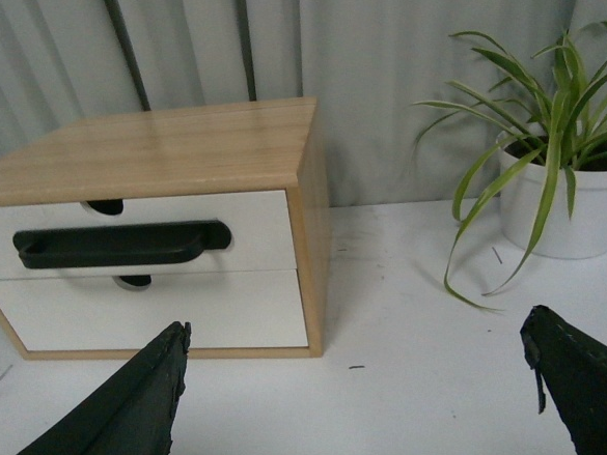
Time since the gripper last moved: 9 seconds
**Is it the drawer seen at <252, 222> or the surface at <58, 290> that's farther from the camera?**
surface at <58, 290>

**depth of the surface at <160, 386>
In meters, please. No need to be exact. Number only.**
0.09

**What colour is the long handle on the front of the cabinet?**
The long handle is black.

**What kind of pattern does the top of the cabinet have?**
A wood grain

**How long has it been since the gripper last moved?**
It has been 9 seconds since the gripper last moved.

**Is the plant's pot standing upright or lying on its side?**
The pot is standing upright.

